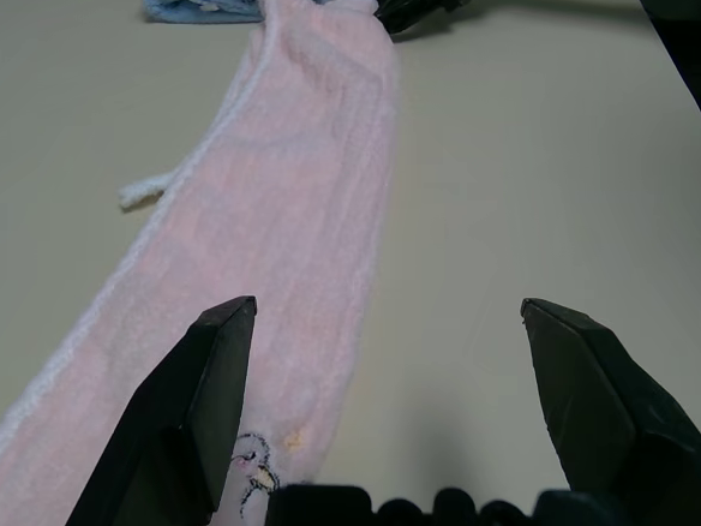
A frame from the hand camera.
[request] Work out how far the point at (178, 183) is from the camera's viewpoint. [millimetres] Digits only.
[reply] 271
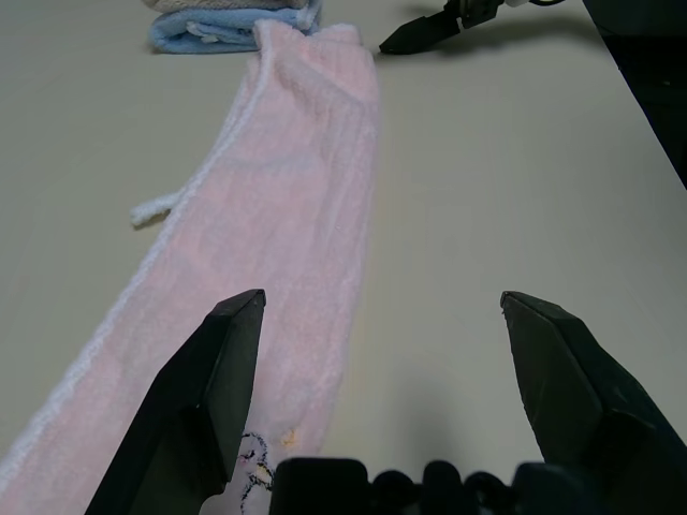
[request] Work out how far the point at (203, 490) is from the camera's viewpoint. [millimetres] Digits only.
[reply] 83
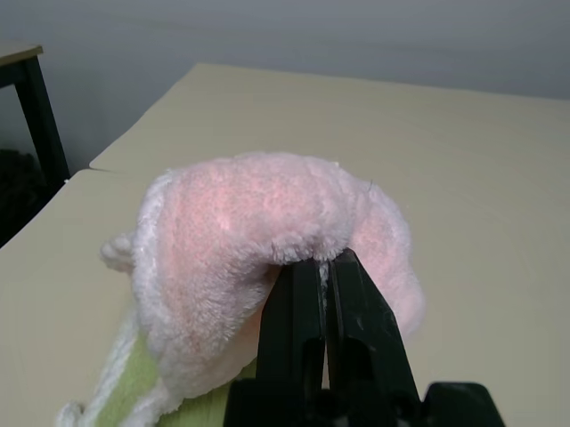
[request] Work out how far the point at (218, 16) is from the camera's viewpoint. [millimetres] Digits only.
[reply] 884
